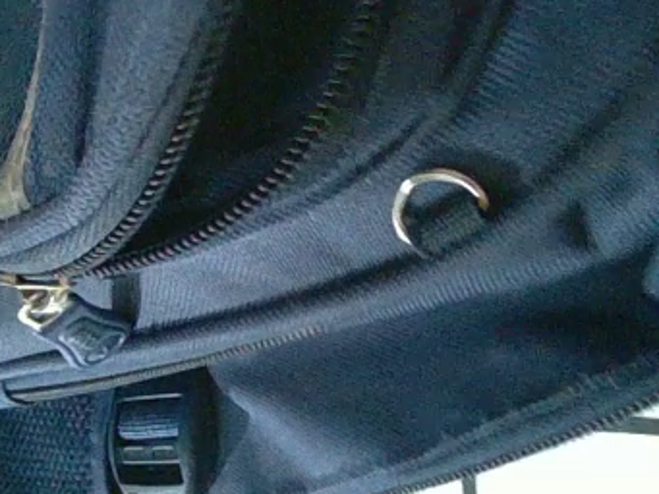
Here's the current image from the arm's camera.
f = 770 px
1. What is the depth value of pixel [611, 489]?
17.6 centimeters
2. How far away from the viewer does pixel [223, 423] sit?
20.0 centimeters
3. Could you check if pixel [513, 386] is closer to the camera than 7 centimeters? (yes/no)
no
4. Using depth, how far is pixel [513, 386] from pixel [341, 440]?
4.2 centimeters
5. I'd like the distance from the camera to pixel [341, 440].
17.2 centimeters
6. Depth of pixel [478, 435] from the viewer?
15.5 centimeters
